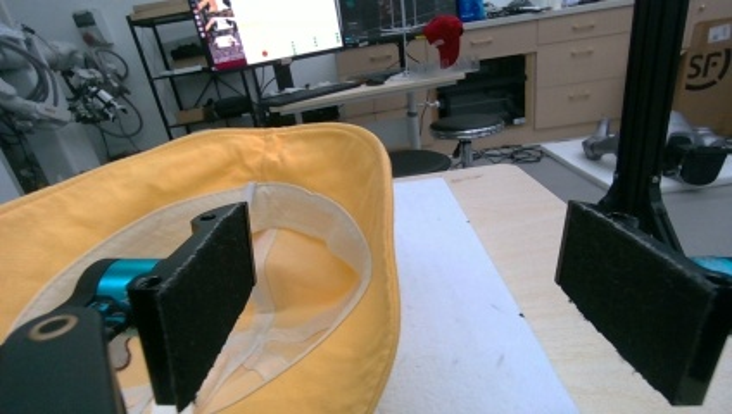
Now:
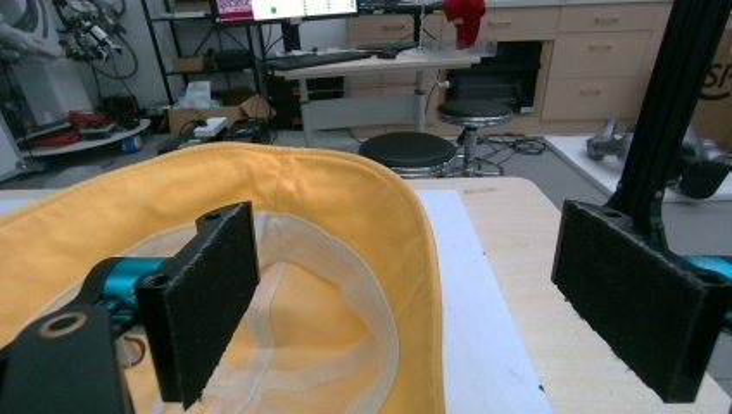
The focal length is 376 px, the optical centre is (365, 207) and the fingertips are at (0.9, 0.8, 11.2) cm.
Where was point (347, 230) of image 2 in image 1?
[325, 184]
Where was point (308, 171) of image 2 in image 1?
[288, 144]
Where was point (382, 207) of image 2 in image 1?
[351, 156]
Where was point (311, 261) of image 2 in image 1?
[298, 222]
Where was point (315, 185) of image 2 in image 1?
[295, 153]
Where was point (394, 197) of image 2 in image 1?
[359, 145]
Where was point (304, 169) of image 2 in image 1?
[285, 143]
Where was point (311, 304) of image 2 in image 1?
[302, 262]
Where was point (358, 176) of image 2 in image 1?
[331, 139]
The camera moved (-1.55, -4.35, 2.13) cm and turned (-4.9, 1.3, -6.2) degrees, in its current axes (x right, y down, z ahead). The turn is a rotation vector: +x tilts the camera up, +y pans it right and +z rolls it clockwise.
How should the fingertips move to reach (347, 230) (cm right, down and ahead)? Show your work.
Same point in image 1: (325, 184)
Lens distortion: small
Without the rotation = (325, 184) rotated by (4.9, -1.3, 6.2) degrees = (320, 147)
Disparity in y = 147 - 230 = -83 px
Pixels from centre = 147 - 207 = -60 px
Depth = (focal length × move down - pixels from centre × move ahead) / disparity = (376 × (-4.35) - (-60) × 2.13) / (-83) = (-1635.6 - (-127.8)) / (-83) = -1507.8 / (-83) = 18.2 cm
Right of the camera = (x - centre x) × depth / focal length = (347 - 365) × 18.2 / 376 = -0.9 cm
Down from the camera = (y - centre y) × depth / focal length = (230 - 207) × 18.2 / 376 = 1.1 cm
Offset = (right, down, depth) - fingertips = (-0.9, 1.1, 18.2) - (0.9, 0.8, 11.2) = (-1.8, 0.3, 7.0) cm
Between the fingers? no
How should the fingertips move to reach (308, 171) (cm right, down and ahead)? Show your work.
Same point in image 1: (288, 144)
Lens distortion: small
Without the rotation = (288, 144) rotated by (4.9, -1.3, 6.2) degrees = (287, 101)
Disparity in y = 101 - 171 = -70 px
Pixels from centre = 101 - 207 = -106 px
Depth = (focal length × move down - pixels from centre × move ahead) / disparity = (376 × (-4.35) - (-106) × 2.13) / (-70) = (-1635.6 - (-225.78)) / (-70) = -1409.82 / (-70) = 20.1 cm
Right of the camera = (x - centre x) × depth / focal length = (308 - 365) × 20.1 / 376 = -3.0 cm
Down from the camera = (y - centre y) × depth / focal length = (171 - 207) × 20.1 / 376 = -1.9 cm
Offset = (right, down, depth) - fingertips = (-3.0, -1.9, 20.1) - (0.9, 0.8, 11.2) = (-3.9, -2.7, 8.9) cm
Between the fingers? no
